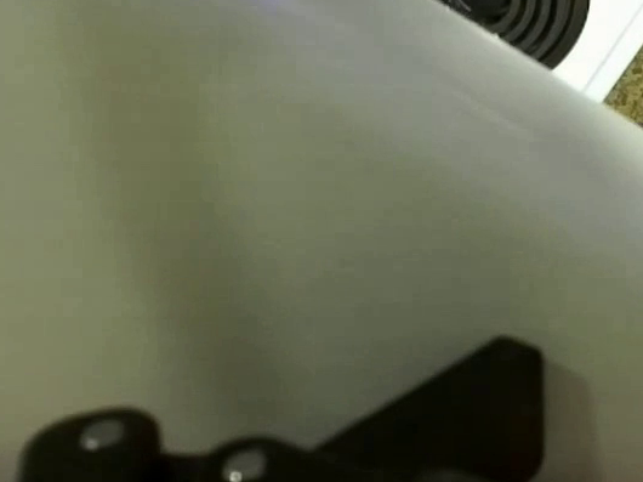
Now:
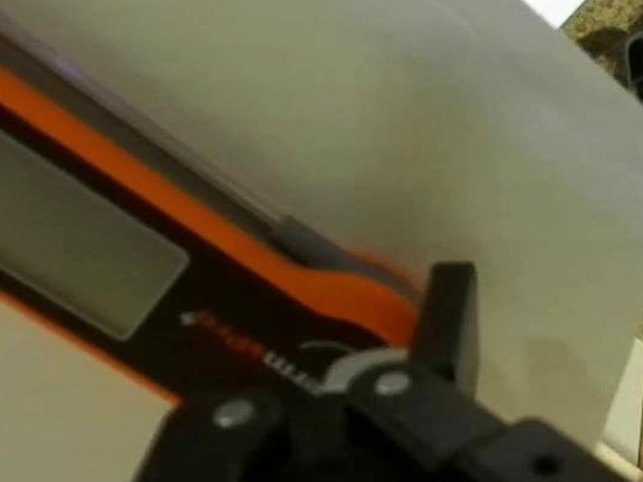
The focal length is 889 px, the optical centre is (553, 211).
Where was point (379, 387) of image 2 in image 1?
on the gripper
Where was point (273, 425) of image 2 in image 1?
on the gripper
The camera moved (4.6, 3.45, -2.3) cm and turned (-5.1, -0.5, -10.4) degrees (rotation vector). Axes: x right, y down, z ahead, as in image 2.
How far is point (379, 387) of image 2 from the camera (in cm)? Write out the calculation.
Match in image 1: it moves with the camera, so can't triangulate
Depth ≈ 11.2 cm
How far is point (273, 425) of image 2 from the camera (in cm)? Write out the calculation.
Match in image 1: it moves with the camera, so can't triangulate
Depth ≈ 10.5 cm
